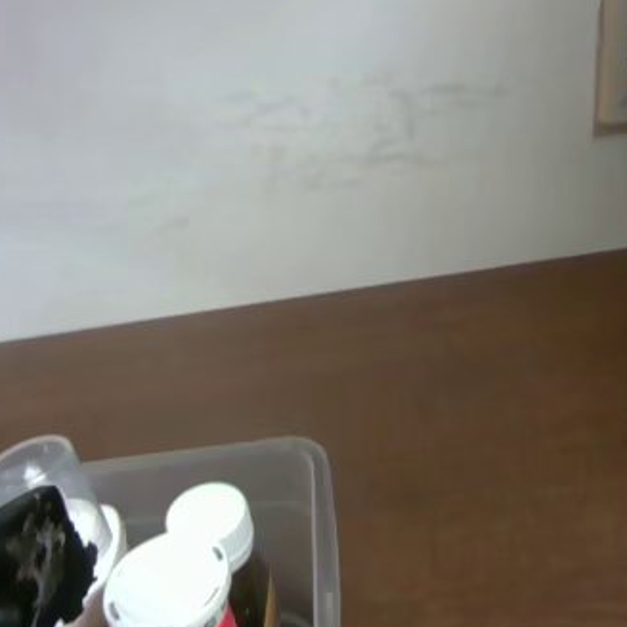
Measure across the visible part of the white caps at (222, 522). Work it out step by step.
Real size ≈ 3.3 cm
Endpoints: (179, 495), (253, 542)
Size in pixels = √((253 − 179)² + (542 − 495)²) = 88 px
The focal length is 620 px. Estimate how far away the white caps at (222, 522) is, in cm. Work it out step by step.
Depth = focal length × real size ÷ size in pixels = 620 × 3.3 ÷ 88 = 23.2 cm
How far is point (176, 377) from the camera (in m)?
0.533
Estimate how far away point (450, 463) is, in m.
0.404
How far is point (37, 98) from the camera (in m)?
0.541
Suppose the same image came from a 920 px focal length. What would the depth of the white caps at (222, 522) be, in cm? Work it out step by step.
Depth = focal length × real size ÷ size in pixels = 920 × 3.3 ÷ 88 = 34.5 cm
